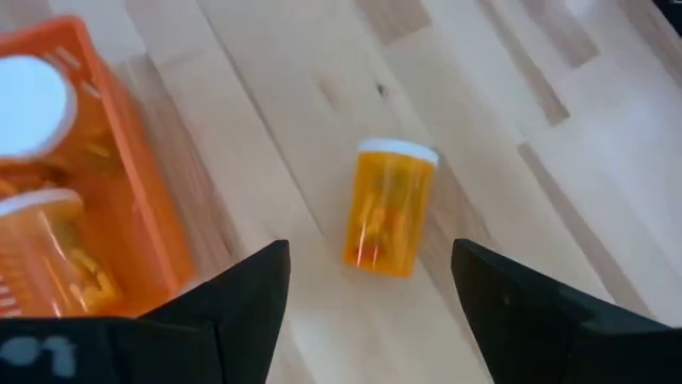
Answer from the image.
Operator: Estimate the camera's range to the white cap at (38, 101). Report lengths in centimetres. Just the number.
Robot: 14.9
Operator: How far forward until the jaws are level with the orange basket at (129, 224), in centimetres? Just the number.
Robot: 9.2
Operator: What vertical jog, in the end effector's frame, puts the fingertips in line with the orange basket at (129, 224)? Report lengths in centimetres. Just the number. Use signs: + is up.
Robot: -3.2
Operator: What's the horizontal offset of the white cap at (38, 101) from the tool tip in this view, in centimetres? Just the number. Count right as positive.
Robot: -14.3
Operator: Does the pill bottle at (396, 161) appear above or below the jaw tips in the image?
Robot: above
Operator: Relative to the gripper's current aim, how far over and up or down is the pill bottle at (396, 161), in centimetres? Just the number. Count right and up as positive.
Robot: (1.7, 1.1)
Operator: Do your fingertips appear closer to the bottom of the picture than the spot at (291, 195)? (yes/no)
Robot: yes
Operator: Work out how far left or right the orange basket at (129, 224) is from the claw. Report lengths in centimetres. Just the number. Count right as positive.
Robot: -14.0
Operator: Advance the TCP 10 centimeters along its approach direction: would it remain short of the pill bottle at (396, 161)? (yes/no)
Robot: no
